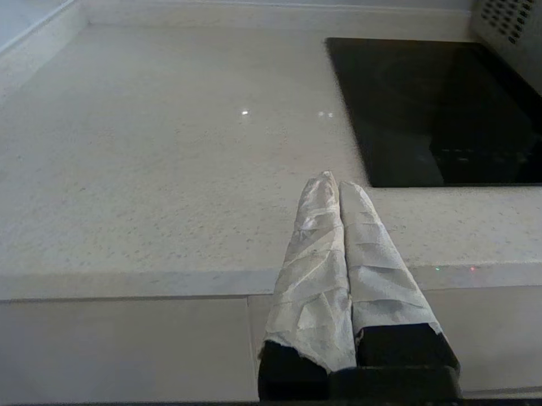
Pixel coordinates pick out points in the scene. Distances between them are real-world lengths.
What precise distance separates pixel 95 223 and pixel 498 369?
481 millimetres

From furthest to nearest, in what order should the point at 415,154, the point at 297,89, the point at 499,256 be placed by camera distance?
the point at 297,89 → the point at 415,154 → the point at 499,256

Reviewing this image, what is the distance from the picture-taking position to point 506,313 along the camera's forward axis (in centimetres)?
35.1

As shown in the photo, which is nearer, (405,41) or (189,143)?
(189,143)

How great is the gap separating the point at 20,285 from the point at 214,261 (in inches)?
6.31

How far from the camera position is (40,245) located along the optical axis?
0.34m

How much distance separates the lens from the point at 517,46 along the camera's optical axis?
0.58m

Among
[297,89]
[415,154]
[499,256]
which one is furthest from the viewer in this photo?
[297,89]

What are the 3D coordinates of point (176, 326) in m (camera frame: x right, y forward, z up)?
(-0.087, 0.346, -0.114)

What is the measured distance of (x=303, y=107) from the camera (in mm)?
511

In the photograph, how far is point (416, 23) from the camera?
28.94 inches

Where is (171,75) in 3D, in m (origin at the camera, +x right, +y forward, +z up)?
(-0.152, 0.582, 0.197)

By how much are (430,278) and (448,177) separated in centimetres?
13.3

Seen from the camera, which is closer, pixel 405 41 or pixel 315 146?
pixel 315 146

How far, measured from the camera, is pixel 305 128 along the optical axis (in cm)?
47.0

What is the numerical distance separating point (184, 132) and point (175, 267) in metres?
0.21

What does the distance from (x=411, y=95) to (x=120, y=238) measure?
1.431 feet

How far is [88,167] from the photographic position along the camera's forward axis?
41.5cm

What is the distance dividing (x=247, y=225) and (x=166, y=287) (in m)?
0.09

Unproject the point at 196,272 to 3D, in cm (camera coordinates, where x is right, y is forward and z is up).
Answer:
(-6.1, 30.8, -5.7)

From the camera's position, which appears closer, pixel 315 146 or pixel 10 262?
pixel 10 262

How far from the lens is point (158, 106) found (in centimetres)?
51.3

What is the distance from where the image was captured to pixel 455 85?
0.55 m
